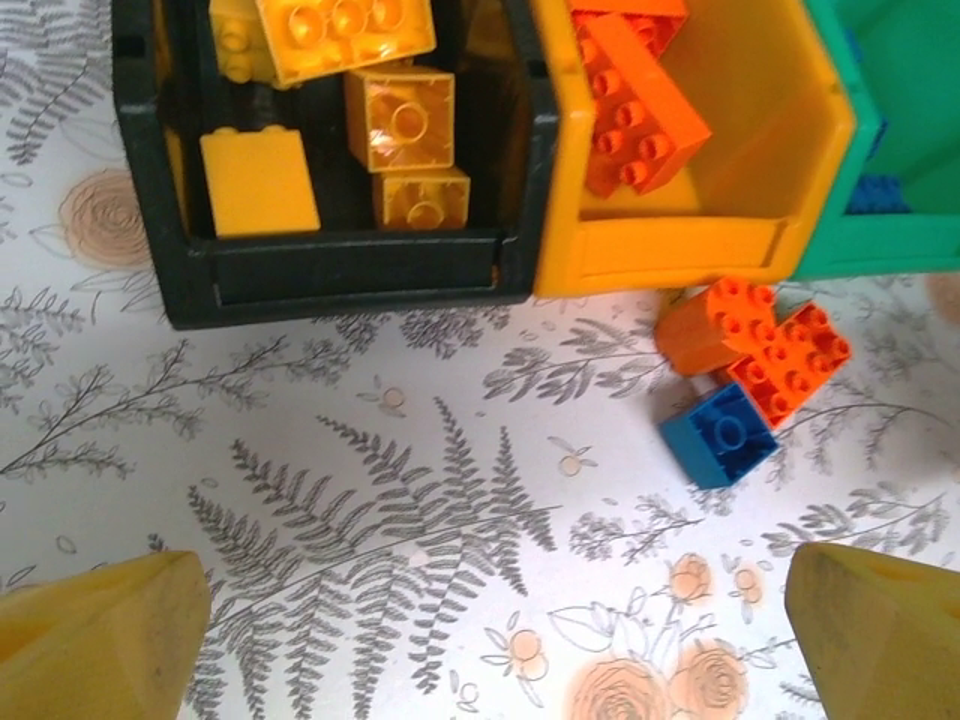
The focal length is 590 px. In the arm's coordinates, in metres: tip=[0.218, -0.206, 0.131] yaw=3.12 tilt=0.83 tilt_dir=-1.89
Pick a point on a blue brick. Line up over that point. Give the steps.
Blue brick: pixel (720, 432)
Going straight down, the gripper lands at: (389, 569)
Gap right in the image ≈ 0.128 m
Gap up in the image ≈ 0.051 m
Image right, in the arm's axes = (cos(yaw), sin(yaw)) = (cos(3.12), sin(3.12)) = (-1.000, 0.022)
Image up, in the arm's axes = (-sin(yaw), cos(yaw)) = (-0.022, -1.000)
Move = gap right × image right + gap up × image up = 0.128 × (-1.000, 0.022) + 0.051 × (-0.022, -1.000) = (-0.129, -0.048) m
Target = tip + move = (0.218, -0.206) + (-0.129, -0.048) = (0.089, -0.254) m
Length of the move = √((-0.129)² + (-0.048)²) = 0.138 m
Lined up before the move (within 0.02 m)? 0.138 ≥ 0.02, so no
